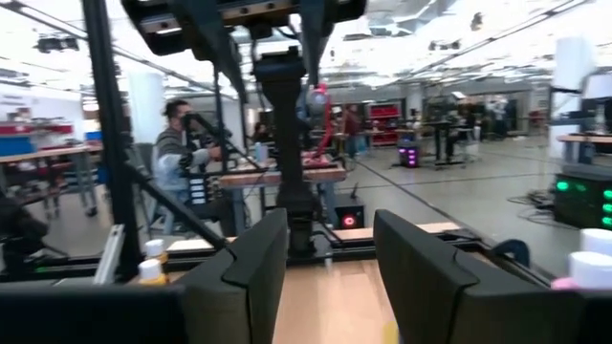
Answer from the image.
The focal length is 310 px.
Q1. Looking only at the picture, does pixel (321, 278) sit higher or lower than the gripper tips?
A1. Lower

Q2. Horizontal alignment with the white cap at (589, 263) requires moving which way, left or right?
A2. Right

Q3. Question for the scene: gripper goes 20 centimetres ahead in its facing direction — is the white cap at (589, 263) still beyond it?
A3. No

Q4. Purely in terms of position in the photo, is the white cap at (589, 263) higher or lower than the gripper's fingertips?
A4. Lower

